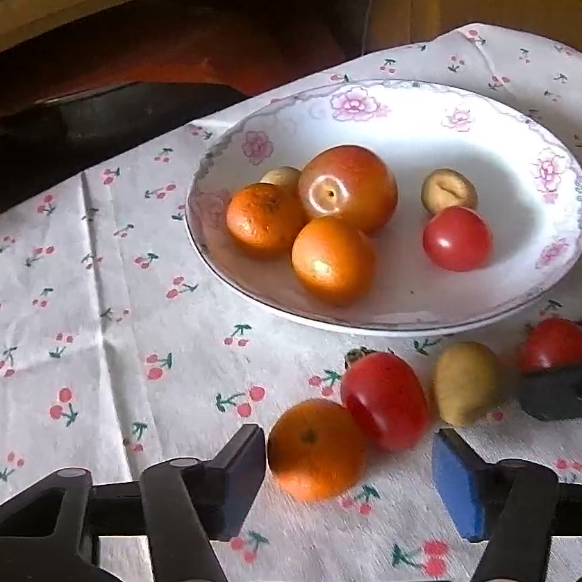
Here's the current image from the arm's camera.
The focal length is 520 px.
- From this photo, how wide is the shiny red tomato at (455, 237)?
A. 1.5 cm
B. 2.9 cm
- B
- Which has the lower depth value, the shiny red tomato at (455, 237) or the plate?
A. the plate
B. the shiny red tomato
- B
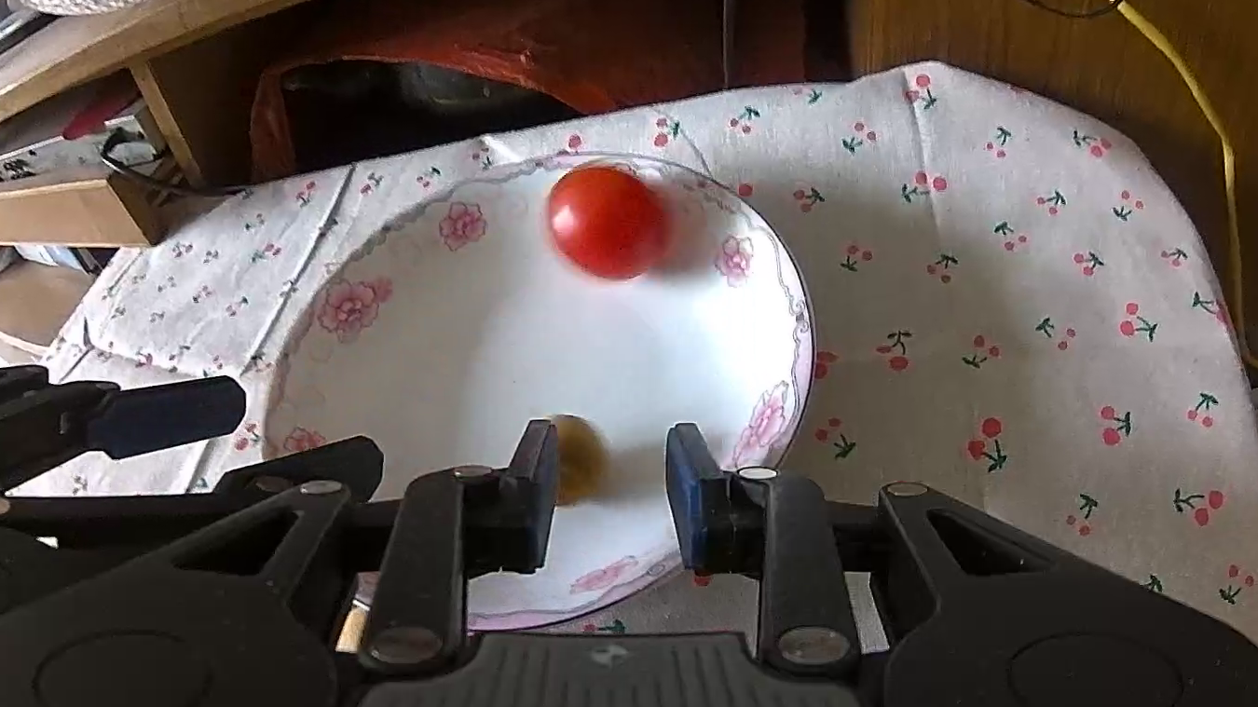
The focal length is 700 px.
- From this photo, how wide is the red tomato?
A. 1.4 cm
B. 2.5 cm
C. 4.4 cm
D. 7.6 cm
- C
